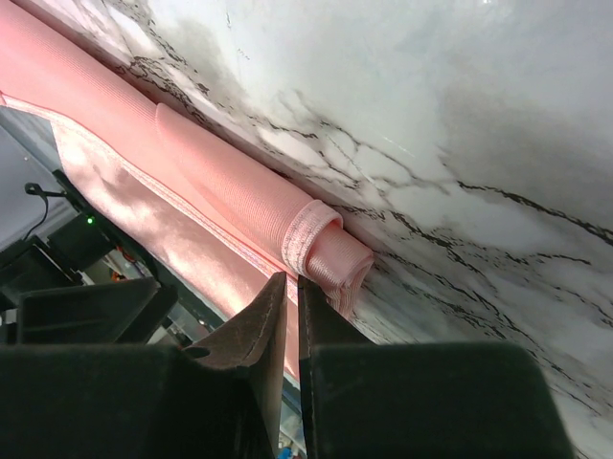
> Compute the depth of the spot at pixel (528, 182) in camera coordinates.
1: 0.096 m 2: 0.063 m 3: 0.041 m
2: 0.063 m
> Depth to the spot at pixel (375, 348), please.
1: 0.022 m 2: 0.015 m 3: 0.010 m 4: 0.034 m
4: 0.034 m
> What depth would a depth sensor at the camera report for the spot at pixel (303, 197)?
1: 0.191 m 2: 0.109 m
2: 0.109 m
